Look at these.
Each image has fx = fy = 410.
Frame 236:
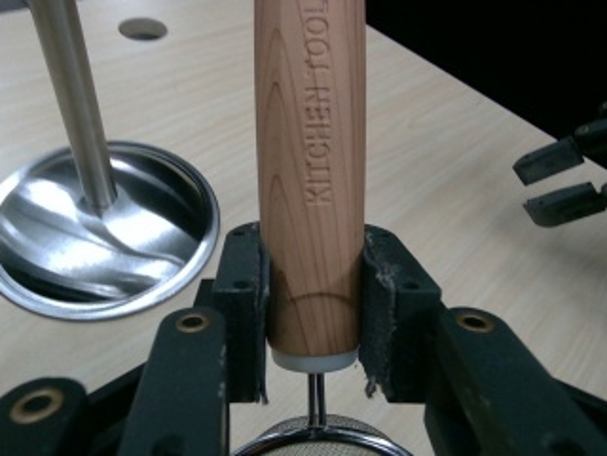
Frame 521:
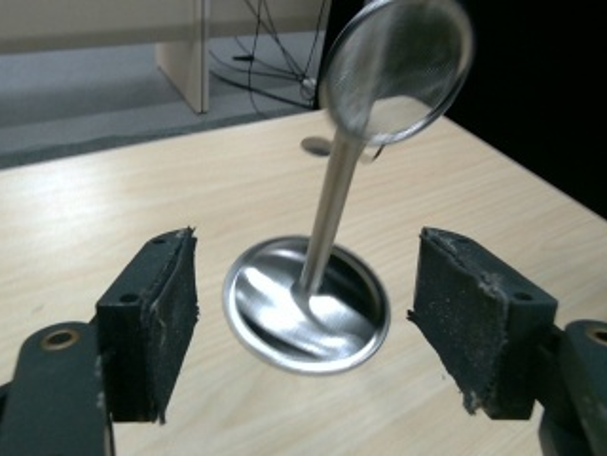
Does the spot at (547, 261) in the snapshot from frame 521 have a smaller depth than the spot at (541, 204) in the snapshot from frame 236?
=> no
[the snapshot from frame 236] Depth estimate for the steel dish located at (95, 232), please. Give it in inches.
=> 9.7
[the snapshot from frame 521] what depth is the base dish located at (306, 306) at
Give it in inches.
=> 13.9
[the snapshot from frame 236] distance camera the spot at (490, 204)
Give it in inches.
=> 14.5
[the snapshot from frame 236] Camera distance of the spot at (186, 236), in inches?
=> 10.3
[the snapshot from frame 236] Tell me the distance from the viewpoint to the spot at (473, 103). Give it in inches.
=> 18.5
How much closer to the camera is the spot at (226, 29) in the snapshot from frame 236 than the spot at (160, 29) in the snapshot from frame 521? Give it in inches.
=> 40.2
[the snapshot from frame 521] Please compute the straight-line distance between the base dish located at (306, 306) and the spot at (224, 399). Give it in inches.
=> 4.0
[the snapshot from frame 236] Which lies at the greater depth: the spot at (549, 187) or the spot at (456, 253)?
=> spot at (549, 187)
